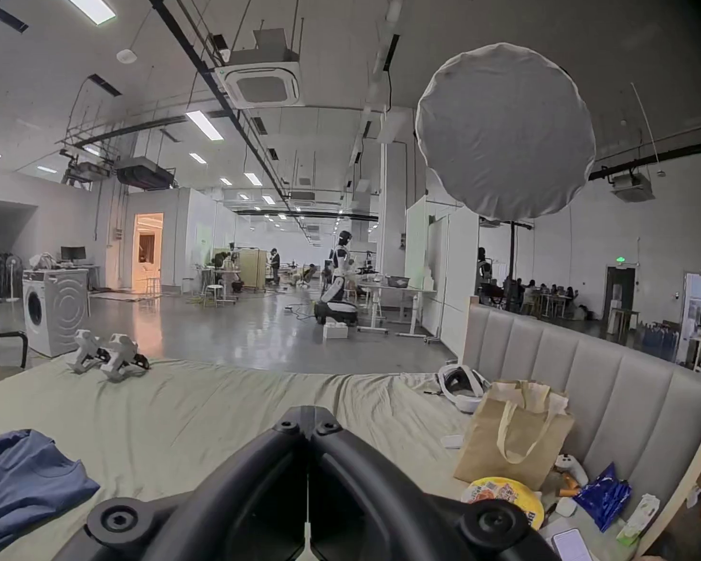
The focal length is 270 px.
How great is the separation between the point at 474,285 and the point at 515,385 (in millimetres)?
2321

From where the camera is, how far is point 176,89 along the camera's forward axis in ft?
14.12

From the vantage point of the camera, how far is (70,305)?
1.63 metres

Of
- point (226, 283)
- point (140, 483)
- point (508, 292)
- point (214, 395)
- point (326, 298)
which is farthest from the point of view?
point (226, 283)

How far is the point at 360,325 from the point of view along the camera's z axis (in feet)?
14.69

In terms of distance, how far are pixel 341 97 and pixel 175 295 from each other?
6487mm

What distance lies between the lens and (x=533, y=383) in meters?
0.56

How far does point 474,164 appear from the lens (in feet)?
3.66

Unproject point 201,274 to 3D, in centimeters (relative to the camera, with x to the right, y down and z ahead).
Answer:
(-378.6, -19.5, 625.2)

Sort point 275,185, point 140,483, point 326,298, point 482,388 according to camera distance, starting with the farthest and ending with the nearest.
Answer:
point 275,185
point 326,298
point 482,388
point 140,483

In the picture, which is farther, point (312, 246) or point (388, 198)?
point (312, 246)

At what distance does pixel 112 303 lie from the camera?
4.33 metres

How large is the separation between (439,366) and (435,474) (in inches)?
94.68

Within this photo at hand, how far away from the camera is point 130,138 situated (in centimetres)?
518.4

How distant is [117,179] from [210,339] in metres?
6.34

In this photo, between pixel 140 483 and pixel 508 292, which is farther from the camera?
pixel 508 292

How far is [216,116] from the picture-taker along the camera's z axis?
412.4 centimetres

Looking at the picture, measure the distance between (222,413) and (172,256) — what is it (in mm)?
7072

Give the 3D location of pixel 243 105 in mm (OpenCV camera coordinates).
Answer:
(-1428, -2558, 3192)

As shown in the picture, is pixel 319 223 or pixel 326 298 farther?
pixel 319 223

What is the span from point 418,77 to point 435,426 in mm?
6227

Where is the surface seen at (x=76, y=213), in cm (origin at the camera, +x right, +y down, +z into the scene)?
(-708.8, -197.7, 449.4)

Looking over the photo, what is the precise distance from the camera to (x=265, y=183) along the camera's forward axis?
7447 millimetres
